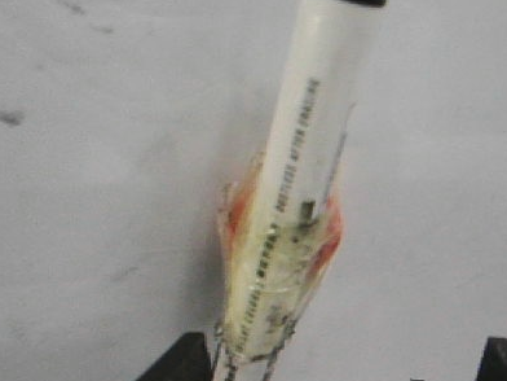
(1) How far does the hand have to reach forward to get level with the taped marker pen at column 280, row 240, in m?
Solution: 0.026
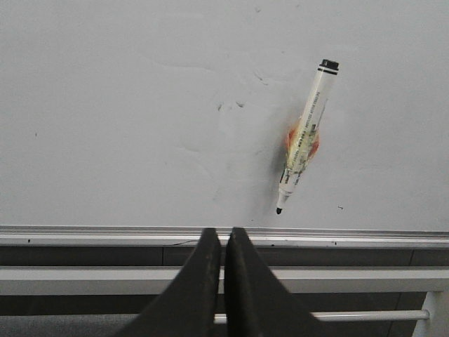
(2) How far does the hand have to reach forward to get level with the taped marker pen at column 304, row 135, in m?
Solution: 0.168
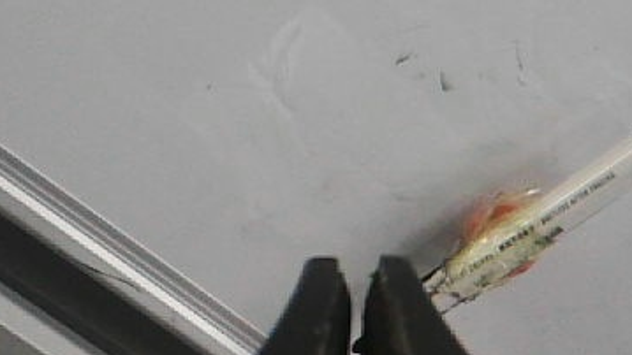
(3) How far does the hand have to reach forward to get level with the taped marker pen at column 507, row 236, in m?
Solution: 0.159
